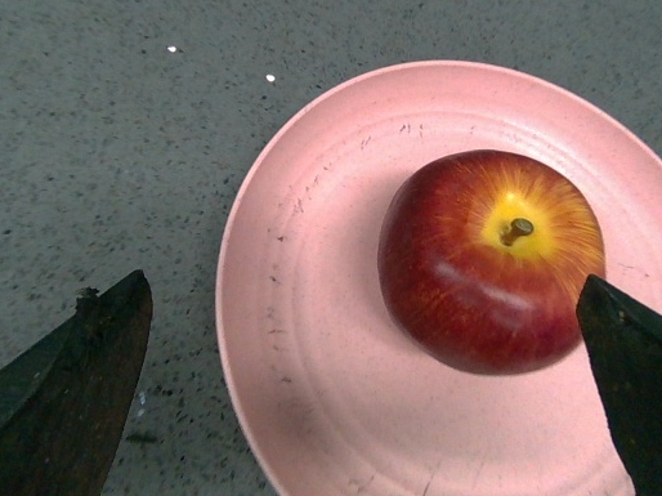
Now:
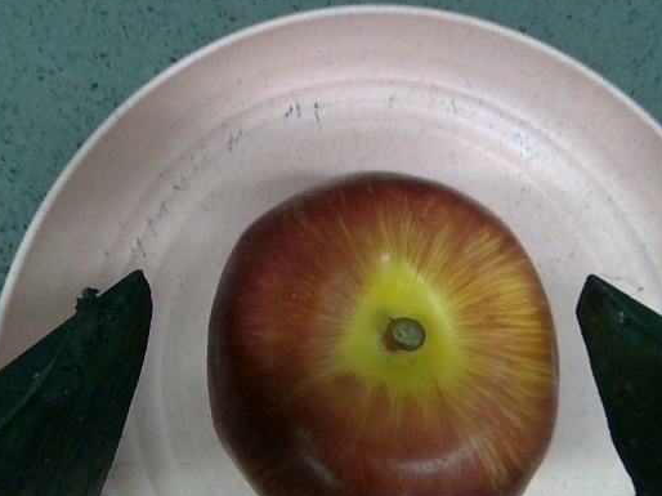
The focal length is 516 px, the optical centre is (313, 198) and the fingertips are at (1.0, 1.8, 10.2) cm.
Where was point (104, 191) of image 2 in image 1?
[285, 161]
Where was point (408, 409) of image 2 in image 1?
[526, 263]
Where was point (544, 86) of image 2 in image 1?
[579, 129]
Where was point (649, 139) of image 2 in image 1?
[653, 168]
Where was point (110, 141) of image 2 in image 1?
[296, 126]
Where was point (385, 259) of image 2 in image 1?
[507, 188]
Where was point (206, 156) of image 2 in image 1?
[346, 150]
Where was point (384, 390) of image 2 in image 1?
[511, 253]
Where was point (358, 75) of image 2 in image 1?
[451, 109]
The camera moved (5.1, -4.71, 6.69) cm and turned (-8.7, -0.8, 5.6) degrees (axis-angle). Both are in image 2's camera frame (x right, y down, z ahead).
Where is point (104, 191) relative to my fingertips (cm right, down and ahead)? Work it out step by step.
Match in image 1: (285, 161)
Lens distortion: small
Without the rotation = (285, 161) rotated by (8.7, 0.8, -5.6) degrees = (284, 84)
Disparity in x = 284 - 104 = 180 px
Pixels from centre = 284 - 313 = -29 px
Depth = (focal length * move right - pixels from centre * move ahead) / disparity = (516 * 5.1 - (-29) * 6.69) / 180 = (2631.6 - (-194.01)) / 180 = 2825.61 / 180 = 15.7 cm
Right of the camera = (x - centre x) * depth / focal length = (104 - 313) * 15.7 / 516 = -6.4 cm
Down from the camera = (y - centre y) * depth / focal length = (191 - 198) * 15.7 / 516 = -0.2 cm
From the fingertips = (right, down, depth) - fingertips = (-6.4, -0.2, 15.7) - (1.0, 1.8, 10.2) = (-7.4, -2.0, 5.5) cm
Would the fingertips close on that exact spot? no
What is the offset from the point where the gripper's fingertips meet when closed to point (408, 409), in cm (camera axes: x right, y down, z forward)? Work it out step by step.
Match in image 1: (526, 263)
Lens distortion: small
Without the rotation = (526, 263) rotated by (8.7, 0.8, -5.6) degrees = (535, 163)
Disparity in y = 163 - 409 = -246 px
Pixels from centre = 163 - 198 = -35 px
Depth = (focal length * move down - pixels from centre * move ahead) / disparity = (516 * (-4.71) - (-35) * 6.69) / (-246) = (-2430.36 - (-234.15)) / (-246) = -2196.21 / (-246) = 8.9 cm
Right of the camera = (x - centre x) * depth / focal length = (408 - 313) * 8.9 / 516 = 1.6 cm
Down from the camera = (y - centre y) * depth / focal length = (409 - 198) * 8.9 / 516 = 3.6 cm
From the fingertips = (right, down, depth) - fingertips = (1.6, 3.6, 8.9) - (1.0, 1.8, 10.2) = (0.6, 1.8, -1.3) cm
Would the fingertips close on that exact spot? yes
